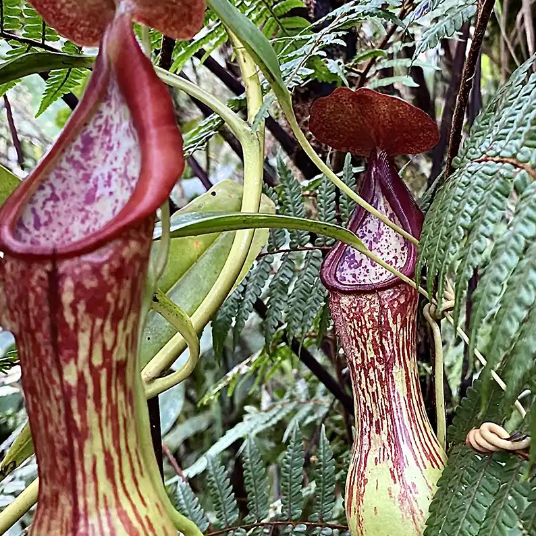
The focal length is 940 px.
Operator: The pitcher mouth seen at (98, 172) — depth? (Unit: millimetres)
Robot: Approx. 216mm.
